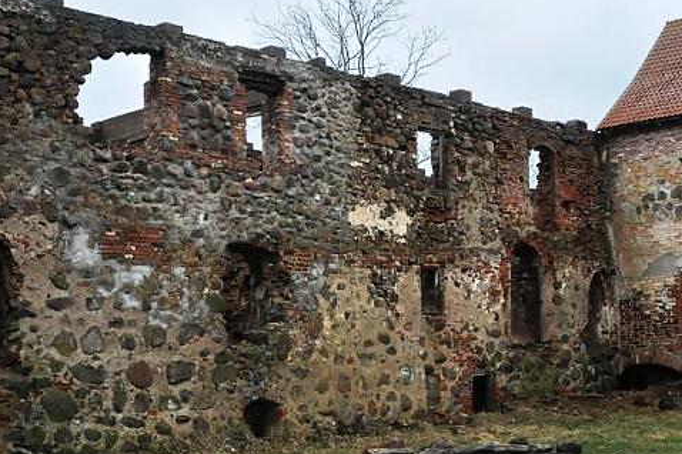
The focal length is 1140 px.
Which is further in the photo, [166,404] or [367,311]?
[367,311]

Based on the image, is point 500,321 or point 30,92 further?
point 500,321

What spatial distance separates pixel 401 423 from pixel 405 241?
9.53 feet

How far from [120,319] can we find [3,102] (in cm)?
298

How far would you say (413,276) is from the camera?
18353 mm

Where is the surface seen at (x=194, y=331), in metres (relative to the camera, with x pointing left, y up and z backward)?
(1.93, -1.39, -15.08)

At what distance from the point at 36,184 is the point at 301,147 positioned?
4.41 m

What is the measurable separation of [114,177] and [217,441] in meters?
3.70

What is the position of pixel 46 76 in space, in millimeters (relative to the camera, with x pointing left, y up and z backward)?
(3592, 1834, -14025)

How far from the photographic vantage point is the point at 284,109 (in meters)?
16.7

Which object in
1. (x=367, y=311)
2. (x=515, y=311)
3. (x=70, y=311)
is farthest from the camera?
(x=515, y=311)

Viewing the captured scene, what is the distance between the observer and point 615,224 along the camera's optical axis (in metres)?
22.7

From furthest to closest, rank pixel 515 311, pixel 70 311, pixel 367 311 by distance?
pixel 515 311
pixel 367 311
pixel 70 311

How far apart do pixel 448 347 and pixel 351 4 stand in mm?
18613

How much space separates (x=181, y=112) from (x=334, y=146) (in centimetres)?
290

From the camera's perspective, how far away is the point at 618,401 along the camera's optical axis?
810 inches

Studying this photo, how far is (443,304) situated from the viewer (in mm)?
18782

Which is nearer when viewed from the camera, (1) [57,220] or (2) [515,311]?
(1) [57,220]

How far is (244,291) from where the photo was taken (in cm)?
1663

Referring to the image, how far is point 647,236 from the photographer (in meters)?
22.2

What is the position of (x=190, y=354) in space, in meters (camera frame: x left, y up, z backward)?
(1.98, -1.68, -14.99)

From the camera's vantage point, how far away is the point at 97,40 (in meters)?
14.5

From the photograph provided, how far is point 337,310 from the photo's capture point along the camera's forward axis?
669 inches
